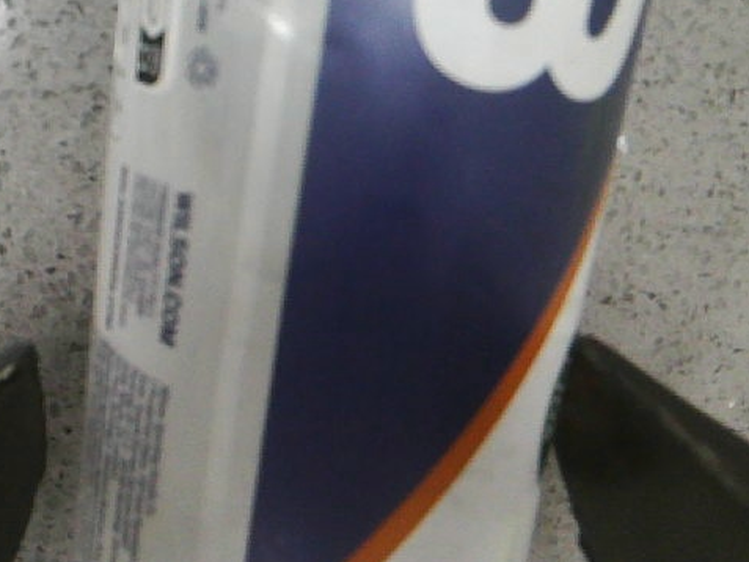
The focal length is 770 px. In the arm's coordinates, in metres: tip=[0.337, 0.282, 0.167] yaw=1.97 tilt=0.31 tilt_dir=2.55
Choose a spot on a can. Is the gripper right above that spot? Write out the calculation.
Can: at (377, 25)
Going straight down, the gripper lands at: (321, 401)
Offset right in the image ≈ -0.003 m
Offset up in the image ≈ 0.054 m
Image right, in the arm's axes = (cos(yaw), sin(yaw)) = (cos(1.97), sin(1.97)) = (-0.389, 0.921)
Image up, in the arm's axes = (-sin(yaw), cos(yaw)) = (-0.921, -0.389)
Move = offset right × image right + offset up × image up = -0.003 × (-0.389, 0.921) + 0.054 × (-0.921, -0.389) = (-0.049, -0.024) m
Goal = tip + move = (0.337, 0.282) + (-0.049, -0.024) = (0.288, 0.258) m
Length of the move = √((-0.049)² + (-0.024)²) = 0.055 m
Lined up (within 0.02 m)? 0.055 ≥ 0.02, so no
